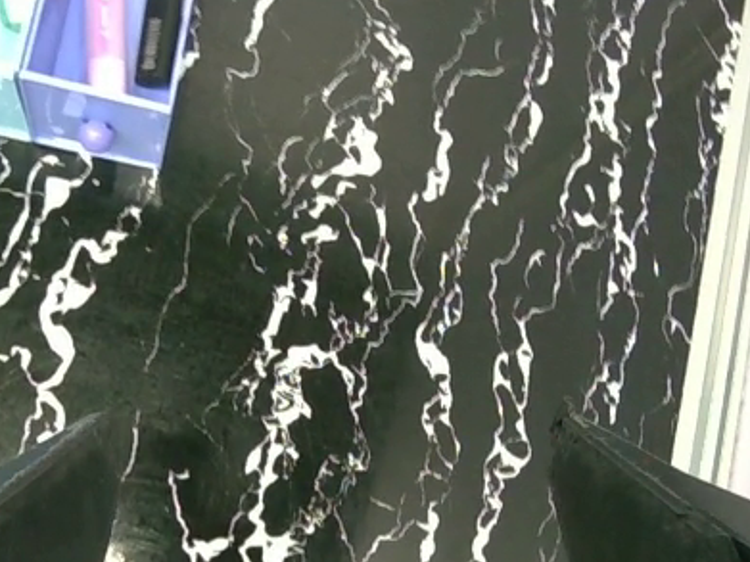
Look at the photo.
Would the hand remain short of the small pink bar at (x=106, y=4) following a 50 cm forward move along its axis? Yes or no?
No.
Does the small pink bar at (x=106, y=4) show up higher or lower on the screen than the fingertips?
Higher.
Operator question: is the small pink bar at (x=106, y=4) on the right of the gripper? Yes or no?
No.
